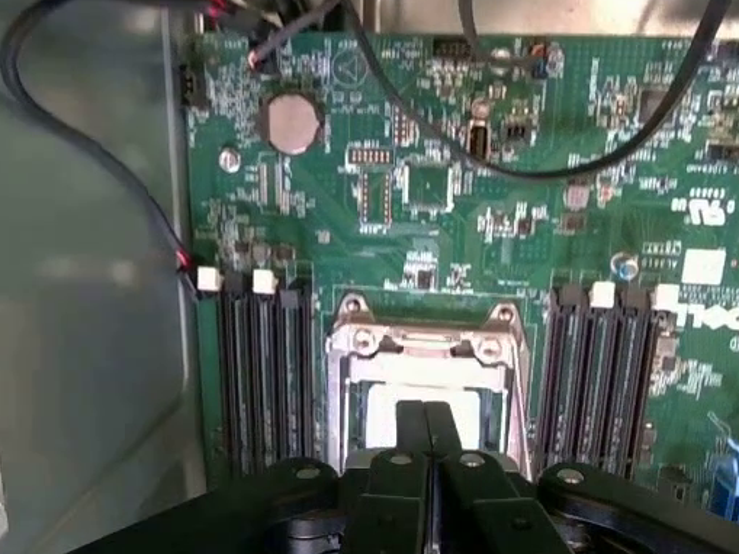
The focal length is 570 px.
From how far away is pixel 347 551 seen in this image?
0.078 meters

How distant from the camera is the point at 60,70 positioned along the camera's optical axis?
144 mm

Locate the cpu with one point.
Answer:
(389,416)

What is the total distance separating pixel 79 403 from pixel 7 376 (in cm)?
3.1

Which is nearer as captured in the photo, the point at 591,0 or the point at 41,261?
the point at 41,261

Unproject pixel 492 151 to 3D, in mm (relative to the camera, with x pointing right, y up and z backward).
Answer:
(43, 44, -196)

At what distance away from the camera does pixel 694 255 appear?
197mm

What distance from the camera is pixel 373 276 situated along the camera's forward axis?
0.708 feet

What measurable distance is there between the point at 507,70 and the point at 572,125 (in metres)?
0.029

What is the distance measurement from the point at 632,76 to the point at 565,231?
0.056 meters

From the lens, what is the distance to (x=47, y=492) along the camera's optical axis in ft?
0.501

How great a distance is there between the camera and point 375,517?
3.47 inches

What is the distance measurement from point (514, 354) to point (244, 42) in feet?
0.490

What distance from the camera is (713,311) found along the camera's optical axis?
201mm

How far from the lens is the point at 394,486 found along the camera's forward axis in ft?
0.324

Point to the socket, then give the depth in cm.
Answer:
(426, 342), 21.3 cm

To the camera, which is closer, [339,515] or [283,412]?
[339,515]

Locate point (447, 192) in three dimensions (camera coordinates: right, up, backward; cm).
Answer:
(2.8, 3.0, -20.3)
